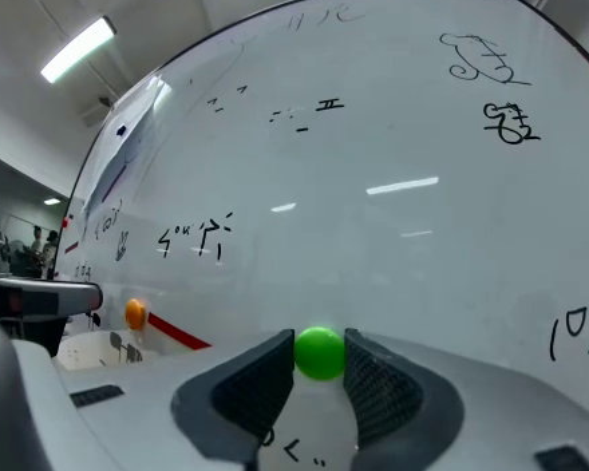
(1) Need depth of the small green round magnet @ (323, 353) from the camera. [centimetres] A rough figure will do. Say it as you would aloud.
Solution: Ten centimetres.
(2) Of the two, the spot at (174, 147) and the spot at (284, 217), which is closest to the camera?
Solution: The spot at (284, 217).
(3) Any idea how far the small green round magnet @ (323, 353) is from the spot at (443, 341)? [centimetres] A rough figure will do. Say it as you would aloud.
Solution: Seven centimetres.
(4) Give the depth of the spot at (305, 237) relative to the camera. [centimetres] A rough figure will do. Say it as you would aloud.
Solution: Thirteen centimetres.
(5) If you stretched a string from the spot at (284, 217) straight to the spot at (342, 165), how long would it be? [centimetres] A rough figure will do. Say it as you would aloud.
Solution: Five centimetres.
